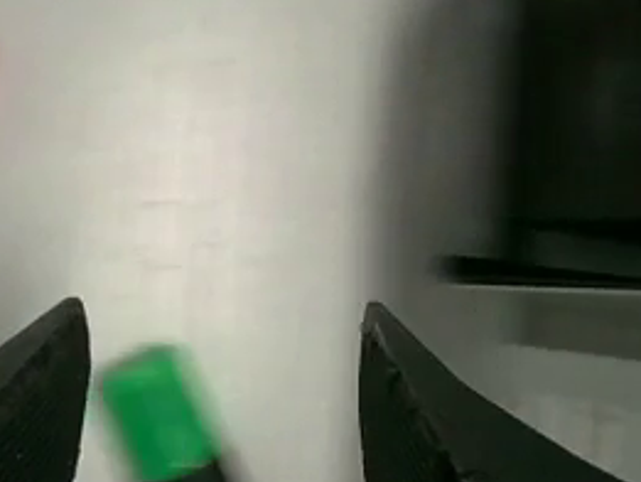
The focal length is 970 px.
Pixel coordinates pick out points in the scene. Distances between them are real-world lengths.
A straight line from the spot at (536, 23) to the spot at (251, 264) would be 11.4 cm long.
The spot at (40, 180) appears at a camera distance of 27.9 cm.
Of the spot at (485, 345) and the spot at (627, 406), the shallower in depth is the spot at (627, 406).
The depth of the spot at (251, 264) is 30.4 cm.
